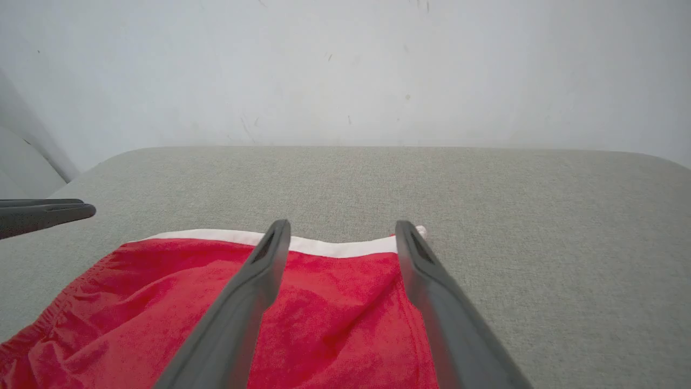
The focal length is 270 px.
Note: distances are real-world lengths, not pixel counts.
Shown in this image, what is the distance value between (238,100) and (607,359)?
2.311ft

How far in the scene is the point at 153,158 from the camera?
0.513 m

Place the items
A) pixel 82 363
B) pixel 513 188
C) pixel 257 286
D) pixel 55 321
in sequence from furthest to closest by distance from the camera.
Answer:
pixel 513 188 → pixel 55 321 → pixel 82 363 → pixel 257 286

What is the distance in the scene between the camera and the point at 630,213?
27.8 centimetres

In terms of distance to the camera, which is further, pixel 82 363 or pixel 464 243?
pixel 464 243

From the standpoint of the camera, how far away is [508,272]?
0.759 ft

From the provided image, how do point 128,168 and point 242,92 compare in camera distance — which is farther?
point 242,92

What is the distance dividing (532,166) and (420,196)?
0.187 metres

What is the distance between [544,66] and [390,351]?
1.794ft

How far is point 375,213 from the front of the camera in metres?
0.304

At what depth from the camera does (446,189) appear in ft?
1.096

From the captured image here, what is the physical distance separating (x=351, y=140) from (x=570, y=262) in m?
0.476

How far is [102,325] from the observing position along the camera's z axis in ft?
0.639

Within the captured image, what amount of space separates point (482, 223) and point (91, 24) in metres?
0.877

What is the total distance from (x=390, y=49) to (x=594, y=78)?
0.369 m

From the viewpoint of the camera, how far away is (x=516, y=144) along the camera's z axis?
558 mm

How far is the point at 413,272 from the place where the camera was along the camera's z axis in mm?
84

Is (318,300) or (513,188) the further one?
(513,188)

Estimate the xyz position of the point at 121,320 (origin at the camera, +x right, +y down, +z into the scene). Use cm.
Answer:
(-17.1, 9.7, 19.9)

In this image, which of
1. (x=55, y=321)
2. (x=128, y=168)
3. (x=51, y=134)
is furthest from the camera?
(x=51, y=134)

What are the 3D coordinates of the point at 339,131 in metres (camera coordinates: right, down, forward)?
(-0.009, -0.148, 0.619)

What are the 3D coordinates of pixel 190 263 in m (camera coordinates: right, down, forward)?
(-0.140, 0.063, 0.242)

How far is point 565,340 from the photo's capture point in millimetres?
185
